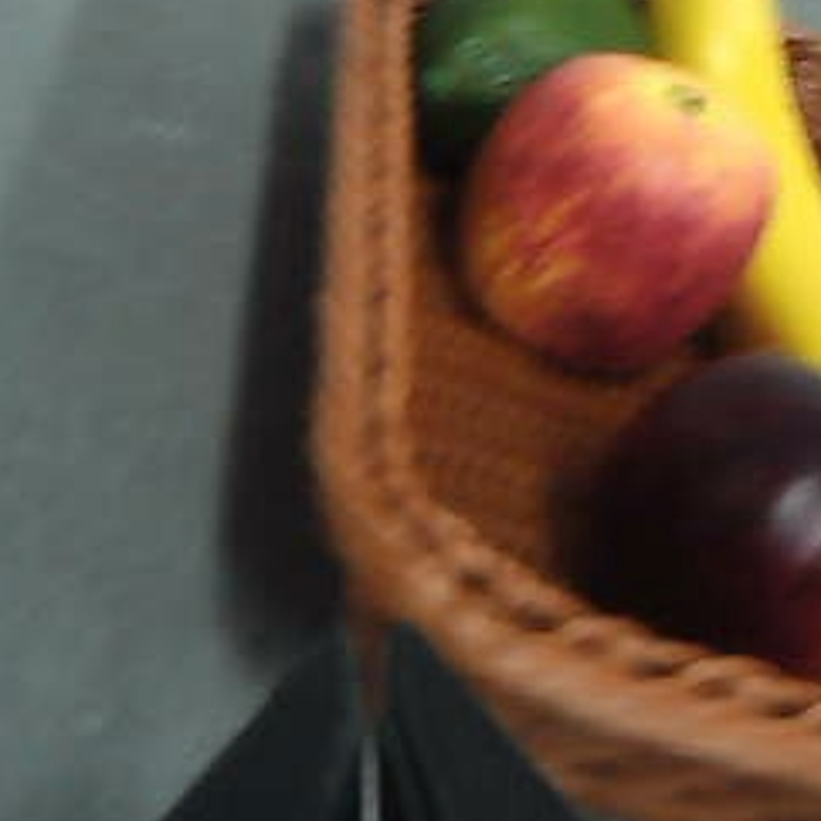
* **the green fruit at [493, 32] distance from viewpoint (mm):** 398
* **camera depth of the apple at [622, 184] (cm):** 33.7
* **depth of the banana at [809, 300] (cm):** 37.8
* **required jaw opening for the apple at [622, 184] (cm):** 6.6
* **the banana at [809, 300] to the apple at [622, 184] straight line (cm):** 7.1
